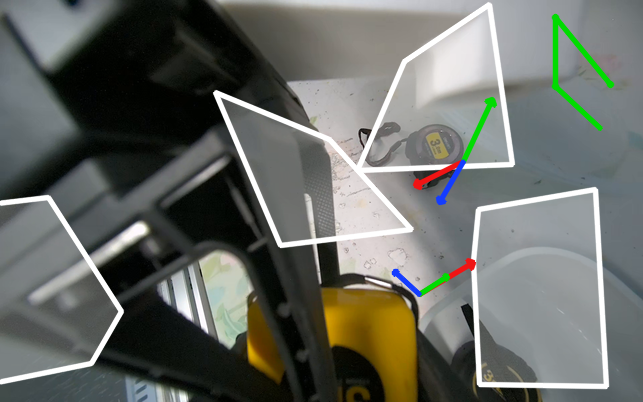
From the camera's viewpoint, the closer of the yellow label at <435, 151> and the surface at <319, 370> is the surface at <319, 370>.
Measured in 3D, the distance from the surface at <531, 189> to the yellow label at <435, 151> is 11.4 cm.
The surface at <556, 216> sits 23.9 cm from the camera.
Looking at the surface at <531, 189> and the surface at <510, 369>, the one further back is the surface at <531, 189>.
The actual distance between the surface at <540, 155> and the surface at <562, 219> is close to 7.3 cm.
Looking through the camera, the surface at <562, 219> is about 23.7 cm away.
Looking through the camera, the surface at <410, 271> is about 25.8 cm away.
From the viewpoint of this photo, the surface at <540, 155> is 26.2 cm away.
